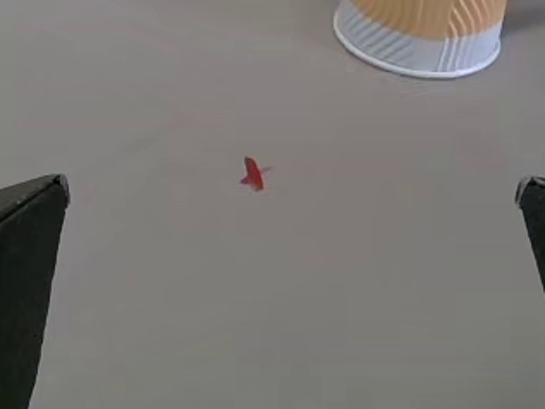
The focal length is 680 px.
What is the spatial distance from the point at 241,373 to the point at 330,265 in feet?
0.160

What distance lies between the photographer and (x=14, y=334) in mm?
79

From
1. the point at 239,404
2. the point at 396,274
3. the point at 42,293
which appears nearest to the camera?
the point at 42,293

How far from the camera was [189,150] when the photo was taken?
0.832ft

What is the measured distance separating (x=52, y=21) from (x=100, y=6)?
26mm

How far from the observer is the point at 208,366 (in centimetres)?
18.8

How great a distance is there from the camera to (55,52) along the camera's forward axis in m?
0.292

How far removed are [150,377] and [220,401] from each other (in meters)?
0.020

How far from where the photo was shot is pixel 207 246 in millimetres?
220

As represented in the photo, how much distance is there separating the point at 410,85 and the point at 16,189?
230 mm

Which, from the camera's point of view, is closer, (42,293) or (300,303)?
(42,293)

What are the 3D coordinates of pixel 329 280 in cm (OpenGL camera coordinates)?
(1.7, -2.3, -21.3)

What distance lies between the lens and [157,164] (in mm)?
246

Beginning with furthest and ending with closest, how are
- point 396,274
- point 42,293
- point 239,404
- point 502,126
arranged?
1. point 502,126
2. point 396,274
3. point 239,404
4. point 42,293

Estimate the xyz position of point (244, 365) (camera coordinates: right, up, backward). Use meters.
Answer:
(-0.008, -0.044, -0.190)

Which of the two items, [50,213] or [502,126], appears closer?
[50,213]

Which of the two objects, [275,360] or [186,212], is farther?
[186,212]

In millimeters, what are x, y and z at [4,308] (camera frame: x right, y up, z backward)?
(-30, -12, -75)

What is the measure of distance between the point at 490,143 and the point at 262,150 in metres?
0.090

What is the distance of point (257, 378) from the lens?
0.187 metres

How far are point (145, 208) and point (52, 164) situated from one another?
1.59 inches

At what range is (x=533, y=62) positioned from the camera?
31.4cm

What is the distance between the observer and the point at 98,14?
31.9 cm
